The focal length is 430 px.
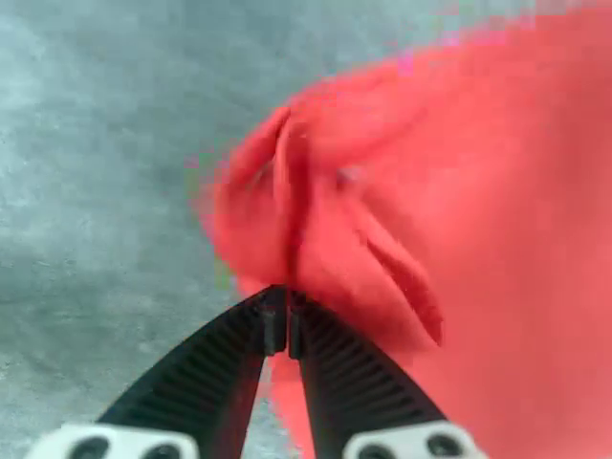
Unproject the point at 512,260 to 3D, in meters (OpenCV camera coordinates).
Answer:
(0.067, 0.010, 0.149)

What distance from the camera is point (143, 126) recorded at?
13.5cm

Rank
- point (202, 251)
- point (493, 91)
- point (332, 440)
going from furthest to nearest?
point (202, 251), point (493, 91), point (332, 440)

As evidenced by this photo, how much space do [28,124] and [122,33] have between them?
0.141 feet

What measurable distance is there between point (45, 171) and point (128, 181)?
27mm

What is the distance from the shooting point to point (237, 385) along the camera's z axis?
3.67 inches

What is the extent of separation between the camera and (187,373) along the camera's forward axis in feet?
0.305

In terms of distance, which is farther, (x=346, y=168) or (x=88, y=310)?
(x=88, y=310)

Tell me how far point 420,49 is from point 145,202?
100mm

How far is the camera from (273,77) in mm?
129

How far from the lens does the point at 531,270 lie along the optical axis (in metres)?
0.151

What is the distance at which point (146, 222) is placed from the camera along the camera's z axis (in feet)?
0.491

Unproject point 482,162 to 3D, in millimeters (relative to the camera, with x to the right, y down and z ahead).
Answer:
(51, -21, 132)

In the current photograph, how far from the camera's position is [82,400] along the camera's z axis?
184mm

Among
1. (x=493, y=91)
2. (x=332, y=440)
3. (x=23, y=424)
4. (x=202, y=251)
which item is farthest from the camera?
(x=23, y=424)

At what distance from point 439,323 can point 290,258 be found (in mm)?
60

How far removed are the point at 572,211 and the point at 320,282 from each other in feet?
0.281

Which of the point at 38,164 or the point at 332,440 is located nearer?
the point at 332,440

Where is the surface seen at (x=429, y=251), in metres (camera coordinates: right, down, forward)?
(0.038, 0.007, 0.145)

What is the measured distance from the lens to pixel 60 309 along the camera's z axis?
16.5cm

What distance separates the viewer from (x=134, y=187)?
5.67 inches

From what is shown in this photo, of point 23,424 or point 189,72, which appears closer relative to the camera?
point 189,72
